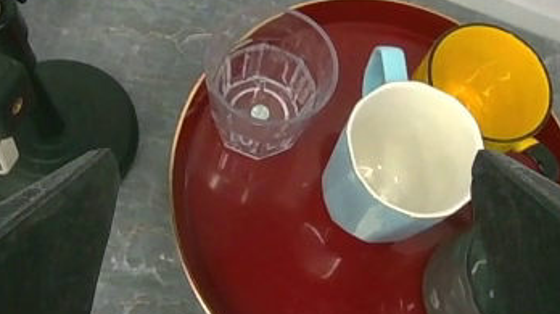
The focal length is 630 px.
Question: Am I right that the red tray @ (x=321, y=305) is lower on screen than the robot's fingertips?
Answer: Yes.

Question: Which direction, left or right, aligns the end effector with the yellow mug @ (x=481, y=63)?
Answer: Right.

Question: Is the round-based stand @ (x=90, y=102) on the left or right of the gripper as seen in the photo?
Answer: Left.

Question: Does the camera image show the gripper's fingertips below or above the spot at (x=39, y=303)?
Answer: Above.

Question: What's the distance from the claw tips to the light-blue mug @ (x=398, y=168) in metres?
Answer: Approx. 0.303 meters.

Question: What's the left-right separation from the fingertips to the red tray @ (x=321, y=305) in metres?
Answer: Right by 0.015 meters.

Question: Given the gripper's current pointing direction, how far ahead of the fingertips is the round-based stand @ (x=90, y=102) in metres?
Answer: Approx. 0.193 meters.

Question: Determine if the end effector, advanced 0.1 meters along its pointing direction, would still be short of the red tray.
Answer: No.

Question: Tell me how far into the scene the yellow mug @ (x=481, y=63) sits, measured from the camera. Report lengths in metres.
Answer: Approx. 0.451 meters.

